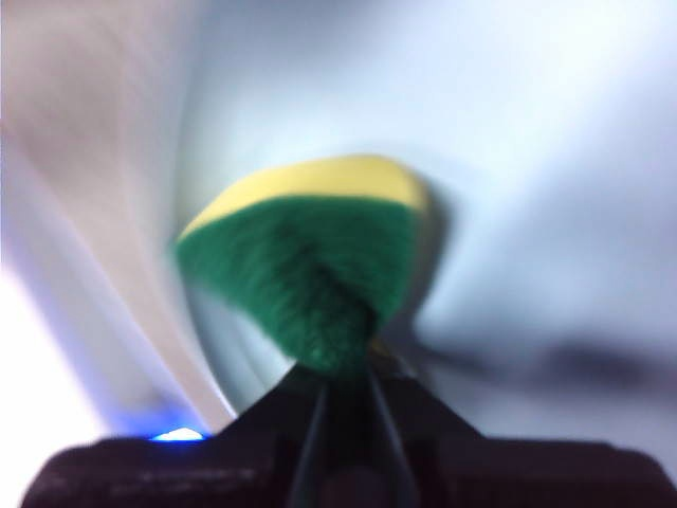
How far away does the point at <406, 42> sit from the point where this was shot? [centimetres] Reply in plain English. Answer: The point at <406, 42> has a depth from the camera of 12.2 cm.
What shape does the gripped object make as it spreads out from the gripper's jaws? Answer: A fan shape
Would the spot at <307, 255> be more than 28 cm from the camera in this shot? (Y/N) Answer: N.
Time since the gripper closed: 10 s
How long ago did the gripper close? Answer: 10 s ago
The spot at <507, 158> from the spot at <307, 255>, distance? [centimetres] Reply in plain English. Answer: The vector from the spot at <507, 158> to the spot at <307, 255> has a length of 5.7 cm.
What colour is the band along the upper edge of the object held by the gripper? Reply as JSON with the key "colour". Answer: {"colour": "yellow"}
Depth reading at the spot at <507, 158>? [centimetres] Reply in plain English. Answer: The image puts the spot at <507, 158> at a depth of 12.1 cm.
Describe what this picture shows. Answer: A dark gripper pinches a green and yellow sponge above a blurry, pale surface.
